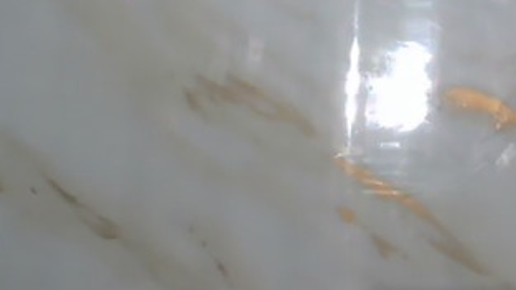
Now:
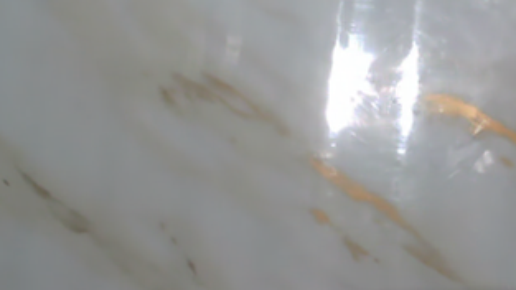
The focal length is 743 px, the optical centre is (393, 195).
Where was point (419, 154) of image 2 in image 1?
[443, 148]
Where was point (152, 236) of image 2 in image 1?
[180, 239]
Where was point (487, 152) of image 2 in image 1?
[511, 145]
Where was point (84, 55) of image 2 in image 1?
[105, 60]
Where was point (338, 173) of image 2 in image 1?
[363, 171]
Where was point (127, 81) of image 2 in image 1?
[149, 85]
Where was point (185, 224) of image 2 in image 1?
[212, 226]
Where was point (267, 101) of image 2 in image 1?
[290, 101]
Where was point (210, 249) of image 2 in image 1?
[237, 250]
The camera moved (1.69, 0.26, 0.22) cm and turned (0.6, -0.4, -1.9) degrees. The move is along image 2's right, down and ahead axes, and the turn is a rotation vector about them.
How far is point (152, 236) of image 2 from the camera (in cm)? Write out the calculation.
Match in image 1: (180, 239)
Lens distortion: small
With the camera's turn undone = (180, 239) rotated by (-0.6, 0.4, 1.9) degrees = (184, 240)
Parallax in x = 184 - 152 = 32 px
Pixels from centre = 184 - 393 = -209 px
Depth = (focal length * move right - pixels from centre * move ahead) / parallax = (743 * 1.69 - (-209) * 0.22) / 32 = (1255.67 - (-45.98)) / 32 = 1301.65 / 32 = 40.7 cm
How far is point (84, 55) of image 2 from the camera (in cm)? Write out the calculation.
Match in image 1: (105, 60)
Lens distortion: small
With the camera's turn undone = (105, 60) rotated by (-0.6, 0.4, 1.9) degrees = (116, 59)
Parallax in x = 116 - 84 = 32 px
Pixels from centre = 116 - 393 = -277 px
Depth = (focal length * move right - pixels from centre * move ahead) / parallax = (743 * 1.69 - (-277) * 0.22) / 32 = (1255.67 - (-60.94)) / 32 = 1316.61 / 32 = 41.1 cm
